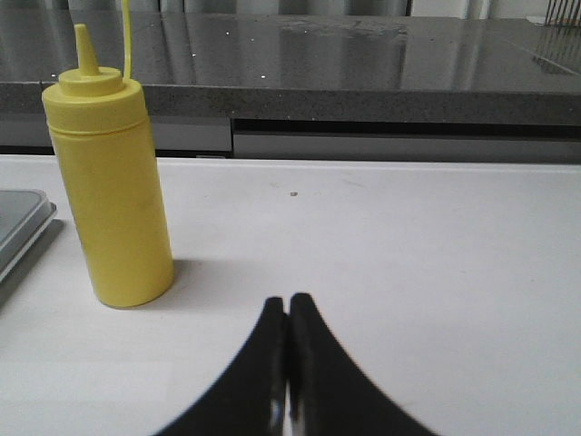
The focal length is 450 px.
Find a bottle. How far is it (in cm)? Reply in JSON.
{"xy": [97, 118], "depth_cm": 27.1}
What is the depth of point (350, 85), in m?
0.54
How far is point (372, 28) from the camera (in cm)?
90.3
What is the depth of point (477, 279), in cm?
37.8
